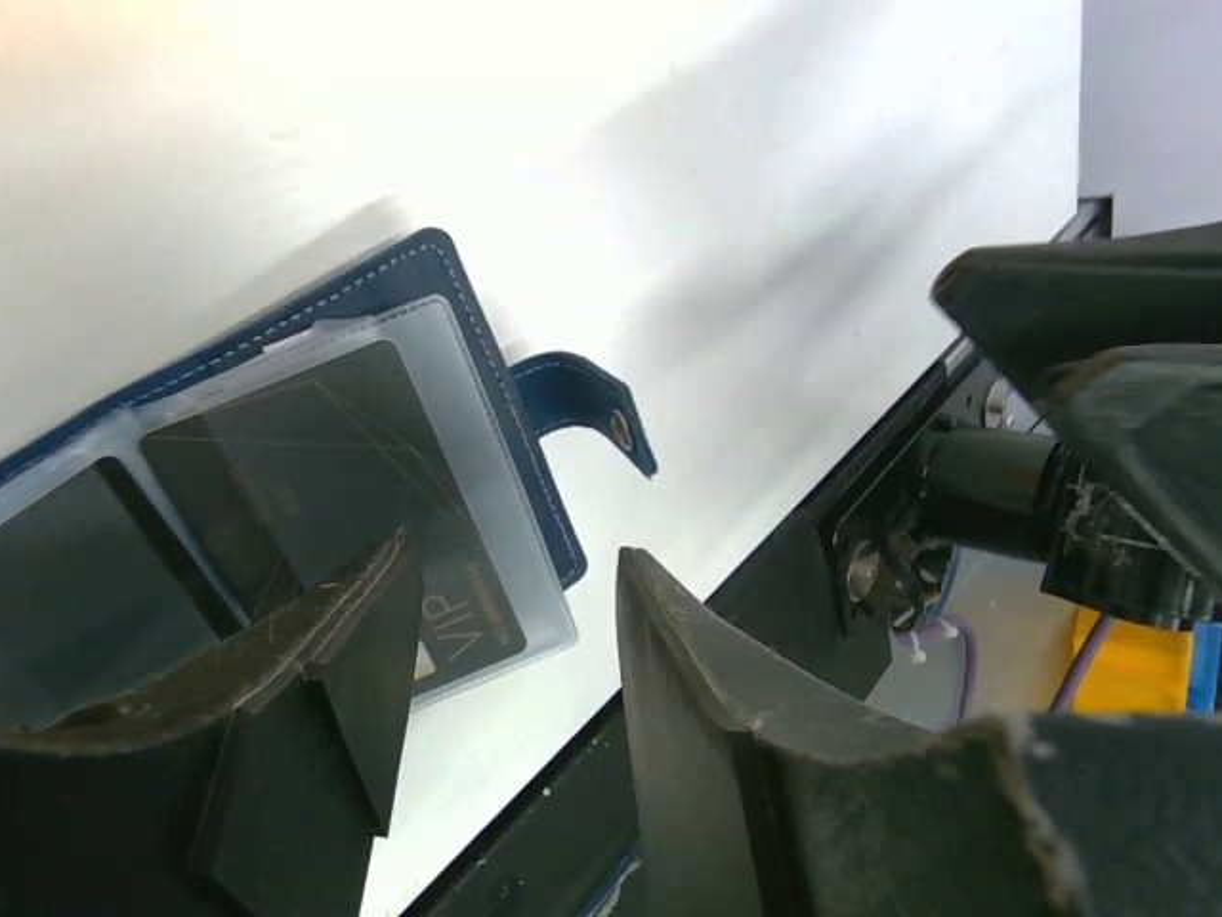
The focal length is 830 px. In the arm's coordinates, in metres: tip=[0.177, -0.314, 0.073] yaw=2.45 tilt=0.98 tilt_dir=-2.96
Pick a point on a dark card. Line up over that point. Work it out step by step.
Dark card: at (300, 469)
Where the gripper would land: (402, 522)
Gap right in the image ≈ -0.019 m
Gap up in the image ≈ 0.013 m
Image right, in the arm's axes = (cos(yaw), sin(yaw)) = (cos(2.45), sin(2.45)) = (-0.770, 0.638)
Image up, in the arm's axes = (-sin(yaw), cos(yaw)) = (-0.638, -0.770)
Move = gap right × image right + gap up × image up = -0.019 × (-0.770, 0.638) + 0.013 × (-0.638, -0.770) = (0.006, -0.022) m
Goal = tip + move = (0.177, -0.314) + (0.006, -0.022) = (0.183, -0.336) m
Distance to move = √(0.006² + (-0.022)²) = 0.023 m
Already lined up (within 0.02 m)? 0.023 ≥ 0.02, so no
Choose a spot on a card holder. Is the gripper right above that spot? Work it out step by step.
Card holder: at (81, 467)
Where the gripper would land: (402, 522)
Gap right in the image ≈ -0.056 m
Gap up in the image ≈ 0.017 m
Image right, in the arm's axes = (cos(yaw), sin(yaw)) = (cos(2.45), sin(2.45)) = (-0.770, 0.638)
Image up, in the arm's axes = (-sin(yaw), cos(yaw)) = (-0.638, -0.770)
Move = gap right × image right + gap up × image up = -0.056 × (-0.770, 0.638) + 0.017 × (-0.638, -0.770) = (0.032, -0.049) m
Goal = tip + move = (0.177, -0.314) + (0.032, -0.049) = (0.209, -0.363) m
Distance to move = √(0.032² + (-0.049)²) = 0.059 m
Lined up (within 0.02 m)? 0.059 ≥ 0.02, so no
